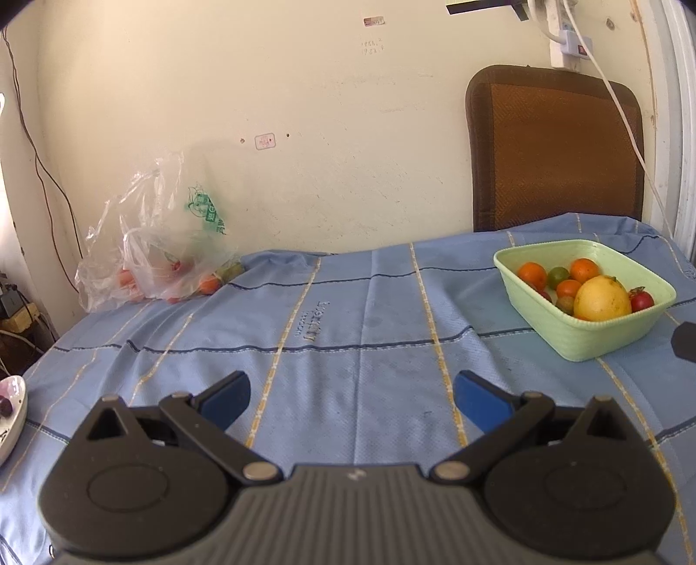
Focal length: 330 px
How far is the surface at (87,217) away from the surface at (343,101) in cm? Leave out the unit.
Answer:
62.4
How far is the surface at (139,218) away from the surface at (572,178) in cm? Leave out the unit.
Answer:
75.2
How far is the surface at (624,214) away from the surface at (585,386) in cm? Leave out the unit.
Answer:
48.7
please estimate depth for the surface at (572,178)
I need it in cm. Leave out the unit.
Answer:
44.7
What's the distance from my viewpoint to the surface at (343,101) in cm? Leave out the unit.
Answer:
43.9
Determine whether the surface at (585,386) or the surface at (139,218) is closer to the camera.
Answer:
surface at (585,386)
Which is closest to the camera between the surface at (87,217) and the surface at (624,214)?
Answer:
surface at (624,214)
